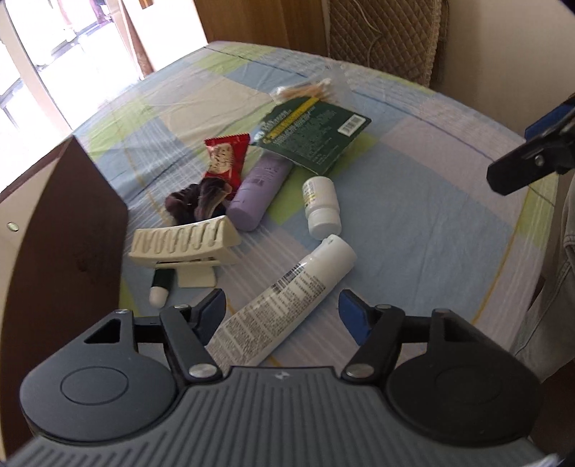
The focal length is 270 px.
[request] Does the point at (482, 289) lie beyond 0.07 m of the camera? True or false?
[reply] True.
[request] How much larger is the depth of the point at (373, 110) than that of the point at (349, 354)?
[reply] 0.144 m.
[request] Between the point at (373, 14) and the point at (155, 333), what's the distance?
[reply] 0.950 m.
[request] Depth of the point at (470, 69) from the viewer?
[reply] 0.555 m.
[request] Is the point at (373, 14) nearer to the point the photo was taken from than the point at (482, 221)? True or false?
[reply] False.
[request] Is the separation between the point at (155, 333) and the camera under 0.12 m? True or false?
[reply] True.
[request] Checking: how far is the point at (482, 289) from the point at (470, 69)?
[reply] 0.785 m.
